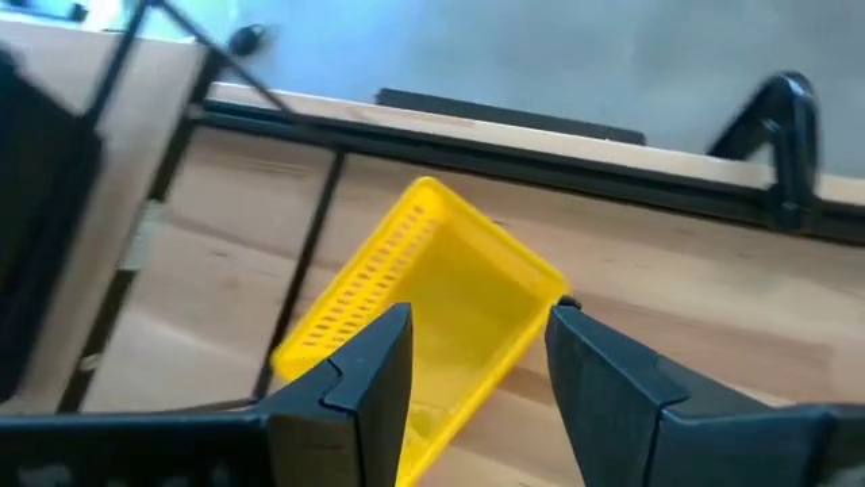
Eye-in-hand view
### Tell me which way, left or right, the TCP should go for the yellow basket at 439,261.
left

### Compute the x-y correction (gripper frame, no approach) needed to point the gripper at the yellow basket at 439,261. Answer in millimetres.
left 12mm, down 67mm

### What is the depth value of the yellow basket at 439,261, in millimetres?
315mm

